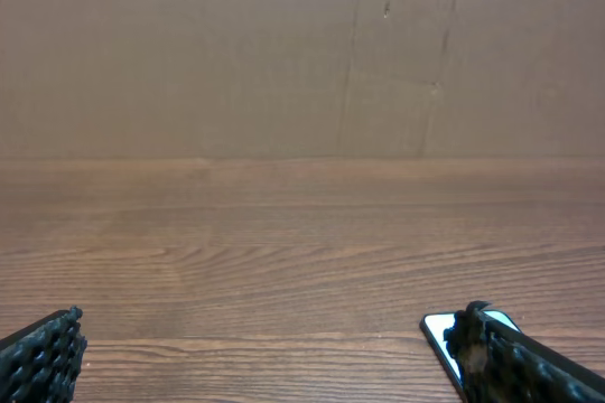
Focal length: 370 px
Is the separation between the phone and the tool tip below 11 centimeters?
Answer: No.
